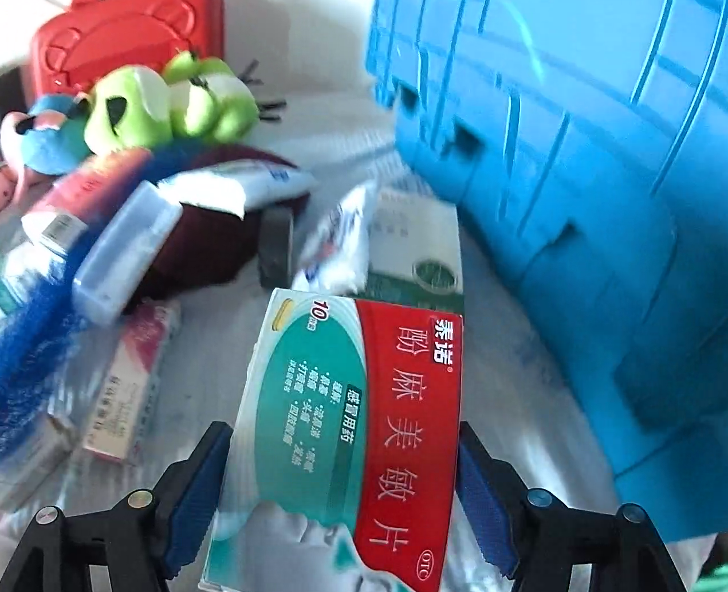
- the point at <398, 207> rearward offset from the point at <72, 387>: 11.7 centimeters
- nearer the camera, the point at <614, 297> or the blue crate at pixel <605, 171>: The blue crate at pixel <605, 171>
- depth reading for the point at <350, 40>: 57.0 centimeters
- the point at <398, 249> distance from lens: 24.0 centimeters
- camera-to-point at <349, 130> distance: 46.4 centimeters
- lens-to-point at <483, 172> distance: 28.0 centimeters
